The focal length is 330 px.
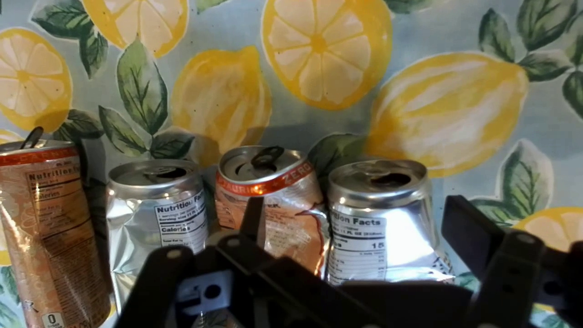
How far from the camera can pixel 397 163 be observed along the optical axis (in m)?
0.20

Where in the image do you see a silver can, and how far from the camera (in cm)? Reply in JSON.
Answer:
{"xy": [396, 228], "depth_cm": 17.3}

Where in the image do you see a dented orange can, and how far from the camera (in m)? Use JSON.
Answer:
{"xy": [291, 222], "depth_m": 0.196}

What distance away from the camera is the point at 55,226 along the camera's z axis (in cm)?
23.3

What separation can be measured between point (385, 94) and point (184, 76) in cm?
13.3

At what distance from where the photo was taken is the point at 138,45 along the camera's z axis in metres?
0.23

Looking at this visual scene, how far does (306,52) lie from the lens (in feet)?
0.67

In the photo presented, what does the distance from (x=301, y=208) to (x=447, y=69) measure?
0.11 meters

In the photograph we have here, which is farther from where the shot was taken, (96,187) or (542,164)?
(96,187)

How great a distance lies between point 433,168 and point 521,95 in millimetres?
61

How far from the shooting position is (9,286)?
0.33 meters

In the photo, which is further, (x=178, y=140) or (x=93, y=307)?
(x=93, y=307)

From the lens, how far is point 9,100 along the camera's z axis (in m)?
0.26

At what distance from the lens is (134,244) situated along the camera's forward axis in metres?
0.21

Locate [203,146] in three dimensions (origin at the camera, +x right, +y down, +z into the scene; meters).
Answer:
(-0.064, -0.014, 0.239)

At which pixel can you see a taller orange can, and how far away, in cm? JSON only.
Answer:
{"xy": [50, 228], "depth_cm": 23.1}

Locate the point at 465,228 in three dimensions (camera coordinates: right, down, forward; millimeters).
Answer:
(71, 26, 138)

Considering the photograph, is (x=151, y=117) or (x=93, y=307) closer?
(x=151, y=117)

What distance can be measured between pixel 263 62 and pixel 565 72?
0.17 m

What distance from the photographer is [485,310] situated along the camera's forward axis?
2.94 inches
